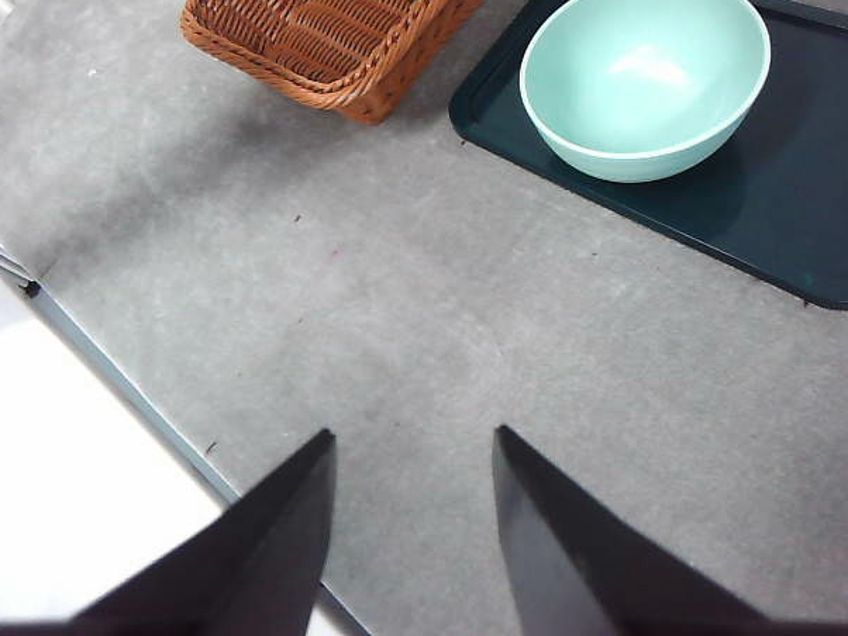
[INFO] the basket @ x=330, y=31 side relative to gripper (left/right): Left
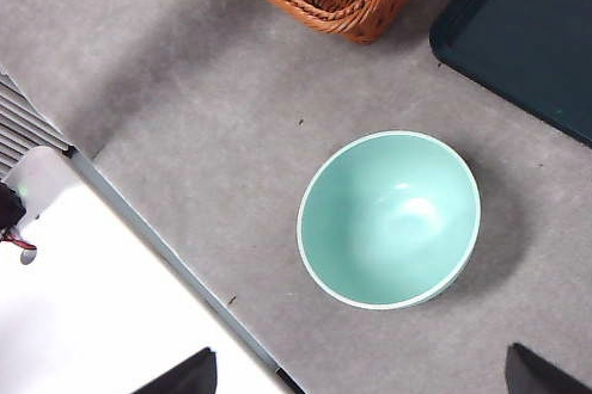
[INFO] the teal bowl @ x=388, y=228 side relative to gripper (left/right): Right
